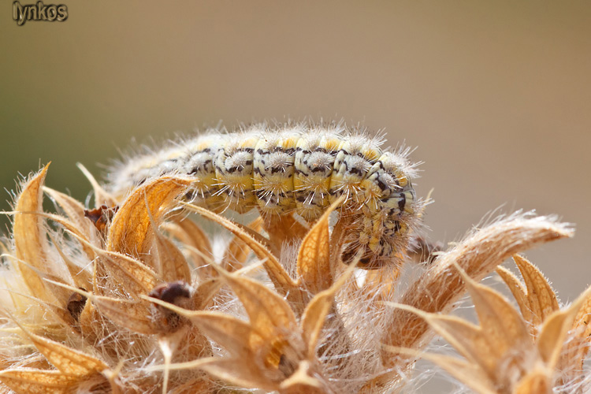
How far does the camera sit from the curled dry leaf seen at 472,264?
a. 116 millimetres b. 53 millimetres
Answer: b.
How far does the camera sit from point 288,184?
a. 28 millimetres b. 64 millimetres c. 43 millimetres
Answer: b.
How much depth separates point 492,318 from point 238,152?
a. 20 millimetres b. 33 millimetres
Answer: a.
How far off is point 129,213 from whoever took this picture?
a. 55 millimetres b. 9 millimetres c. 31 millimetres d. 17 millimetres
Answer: a.
